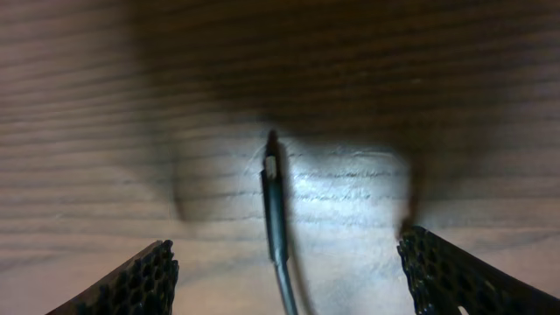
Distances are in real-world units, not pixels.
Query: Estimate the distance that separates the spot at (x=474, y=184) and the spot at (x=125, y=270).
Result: Approximately 101 mm.
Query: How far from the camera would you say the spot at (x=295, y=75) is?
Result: Approximately 75 mm.
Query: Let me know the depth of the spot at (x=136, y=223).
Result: Approximately 110 mm.
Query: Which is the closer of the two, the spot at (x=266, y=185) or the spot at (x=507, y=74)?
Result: The spot at (x=507, y=74).
